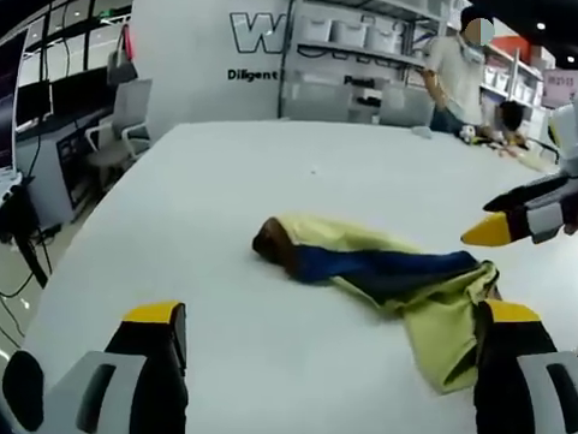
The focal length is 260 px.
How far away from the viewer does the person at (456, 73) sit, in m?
Approx. 1.062 metres.
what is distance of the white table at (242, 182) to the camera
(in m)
Approx. 0.528 metres.
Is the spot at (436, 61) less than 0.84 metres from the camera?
No.
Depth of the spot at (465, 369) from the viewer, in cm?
Approx. 17.3 centimetres.
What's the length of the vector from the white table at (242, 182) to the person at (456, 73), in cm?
Approx. 138.7 centimetres.
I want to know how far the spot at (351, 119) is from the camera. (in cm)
Approx. 212.1 centimetres.
